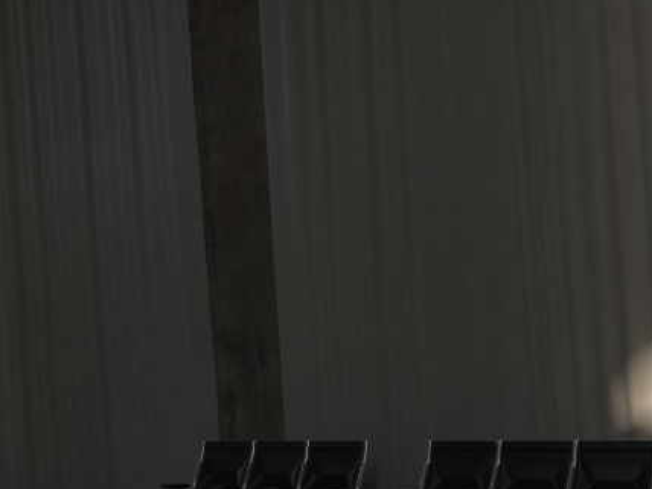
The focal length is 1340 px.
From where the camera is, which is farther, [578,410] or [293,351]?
[293,351]

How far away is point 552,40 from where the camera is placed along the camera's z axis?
30.2ft

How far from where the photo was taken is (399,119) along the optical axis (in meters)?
10.2

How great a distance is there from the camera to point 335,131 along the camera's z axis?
1066 centimetres

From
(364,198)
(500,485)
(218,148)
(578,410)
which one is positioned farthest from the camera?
(218,148)

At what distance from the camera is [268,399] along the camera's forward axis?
11506mm

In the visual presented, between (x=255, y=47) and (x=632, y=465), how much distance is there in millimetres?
5388

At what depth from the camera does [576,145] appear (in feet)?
29.9

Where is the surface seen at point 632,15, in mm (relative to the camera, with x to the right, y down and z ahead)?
(2037, -1511, 8872)

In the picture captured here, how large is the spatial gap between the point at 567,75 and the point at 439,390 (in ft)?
8.26

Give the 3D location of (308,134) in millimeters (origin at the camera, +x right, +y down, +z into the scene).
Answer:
(-137, -889, 10994)

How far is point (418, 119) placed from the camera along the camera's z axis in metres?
10.1

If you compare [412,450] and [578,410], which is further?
[412,450]

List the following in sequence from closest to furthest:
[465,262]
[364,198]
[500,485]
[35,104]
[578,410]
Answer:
[500,485] → [578,410] → [465,262] → [364,198] → [35,104]

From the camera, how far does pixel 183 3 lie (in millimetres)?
12086

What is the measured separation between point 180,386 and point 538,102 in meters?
4.59

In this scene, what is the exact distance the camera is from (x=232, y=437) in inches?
466

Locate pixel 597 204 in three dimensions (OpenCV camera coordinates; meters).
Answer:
(1.83, -0.26, 8.94)

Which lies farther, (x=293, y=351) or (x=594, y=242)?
(x=293, y=351)

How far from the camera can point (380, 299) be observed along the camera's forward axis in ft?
34.0

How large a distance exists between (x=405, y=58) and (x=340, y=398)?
2711mm

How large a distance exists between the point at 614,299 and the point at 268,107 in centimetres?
369

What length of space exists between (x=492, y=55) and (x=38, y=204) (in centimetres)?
583
